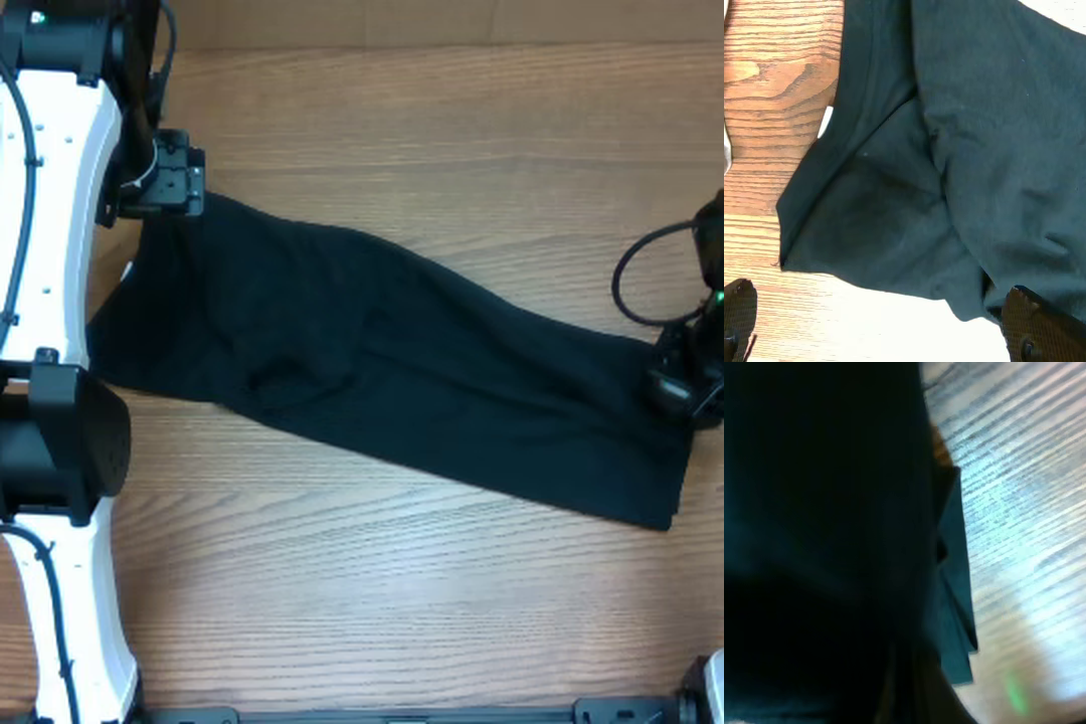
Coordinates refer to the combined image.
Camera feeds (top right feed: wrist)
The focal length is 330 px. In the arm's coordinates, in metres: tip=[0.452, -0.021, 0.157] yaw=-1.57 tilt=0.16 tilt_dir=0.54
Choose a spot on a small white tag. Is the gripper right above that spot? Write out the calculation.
Small white tag: at (826, 123)
Going straight down, the gripper lands at: (898, 165)
Error right in the picture ~ -0.054 m
Error up in the picture ~ 0.027 m
Picture right, in the arm's axes = (cos(yaw), sin(yaw)) = (cos(-1.57), sin(-1.57)) = (0.001, -1.000)
Picture up, in the arm's axes = (-sin(yaw), cos(yaw)) = (1.000, 0.001)
Move = error right * picture right + error up * picture up = -0.054 * (0.001, -1.000) + 0.027 * (1.000, 0.001) = (0.027, 0.054) m
Target = tip + move = (0.452, -0.021) + (0.027, 0.054) = (0.479, 0.033) m
Distance to move = sqrt(0.027**2 + 0.054**2) = 0.060 m
Lined up (within 0.02 m)? 0.060 >= 0.02, so no
